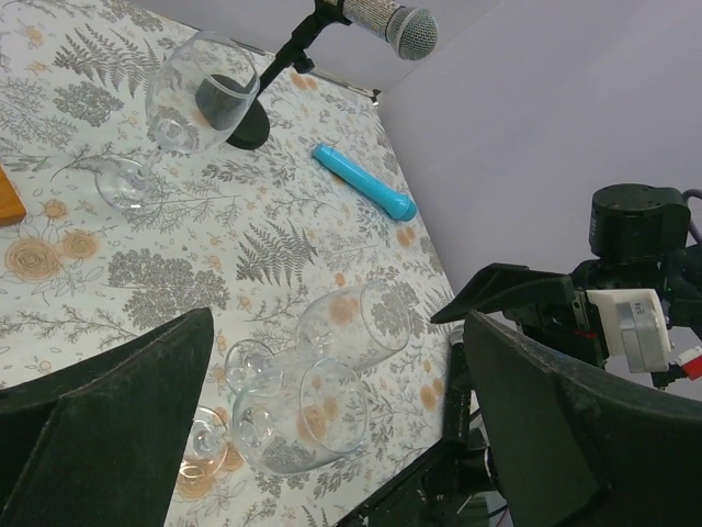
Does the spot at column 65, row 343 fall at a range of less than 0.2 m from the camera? No.
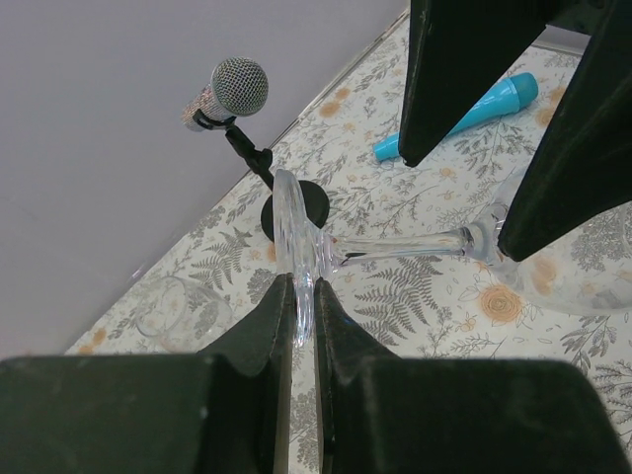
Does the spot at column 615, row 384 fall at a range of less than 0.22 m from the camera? No.
